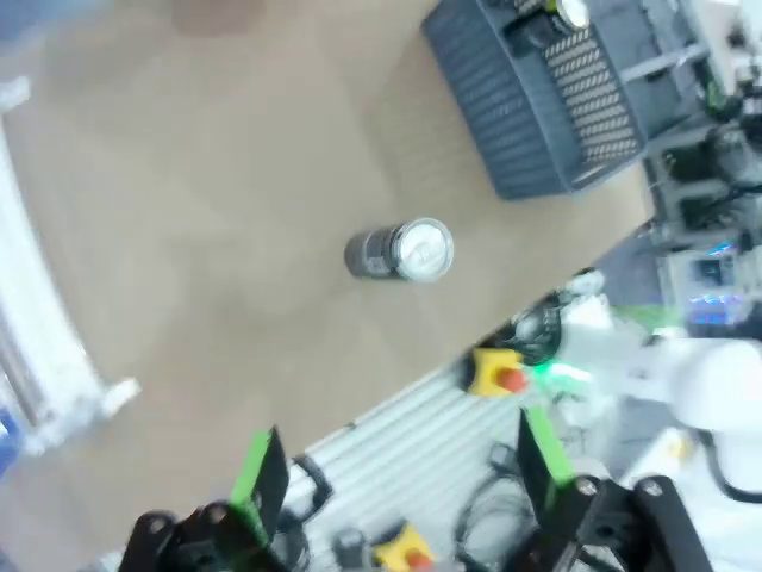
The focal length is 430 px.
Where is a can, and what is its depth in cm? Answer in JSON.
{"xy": [413, 250], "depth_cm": 36.5}
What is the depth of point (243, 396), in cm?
43.9
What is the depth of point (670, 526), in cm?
6.9
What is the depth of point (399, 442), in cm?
68.5
